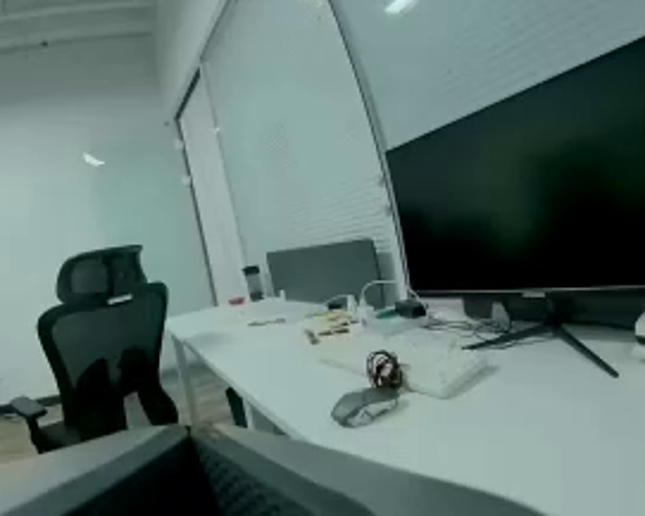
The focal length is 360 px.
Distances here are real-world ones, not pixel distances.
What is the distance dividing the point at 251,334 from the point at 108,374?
1.759 feet

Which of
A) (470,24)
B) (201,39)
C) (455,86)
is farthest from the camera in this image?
(201,39)

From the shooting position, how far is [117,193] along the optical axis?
2677 millimetres

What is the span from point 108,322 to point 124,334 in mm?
99

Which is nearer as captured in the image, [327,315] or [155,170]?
[327,315]

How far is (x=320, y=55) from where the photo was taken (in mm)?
1250

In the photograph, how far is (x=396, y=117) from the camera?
3.520 feet

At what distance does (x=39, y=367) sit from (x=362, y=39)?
316.6 cm

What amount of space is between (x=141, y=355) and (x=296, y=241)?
85.6cm

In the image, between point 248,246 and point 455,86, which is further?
point 248,246

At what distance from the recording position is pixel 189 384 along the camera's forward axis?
1.798 metres

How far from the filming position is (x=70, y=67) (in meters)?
2.462

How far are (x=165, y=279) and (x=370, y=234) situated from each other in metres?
2.207

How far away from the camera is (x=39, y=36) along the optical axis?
2.206 m

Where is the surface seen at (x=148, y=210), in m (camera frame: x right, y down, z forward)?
(-1.453, -0.417, 2.806)

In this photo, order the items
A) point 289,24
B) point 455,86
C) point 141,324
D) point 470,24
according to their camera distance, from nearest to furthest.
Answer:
point 470,24 → point 455,86 → point 141,324 → point 289,24

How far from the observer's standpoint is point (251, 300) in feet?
6.515

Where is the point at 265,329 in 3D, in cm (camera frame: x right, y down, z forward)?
(-19.8, 26.1, 130.0)

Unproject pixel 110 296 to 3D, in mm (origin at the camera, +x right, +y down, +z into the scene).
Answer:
(-660, 128, 1003)

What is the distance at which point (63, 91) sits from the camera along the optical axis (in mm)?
2434

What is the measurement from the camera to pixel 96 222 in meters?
2.584

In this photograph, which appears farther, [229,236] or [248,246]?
[229,236]

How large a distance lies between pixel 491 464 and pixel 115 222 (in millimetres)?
3013
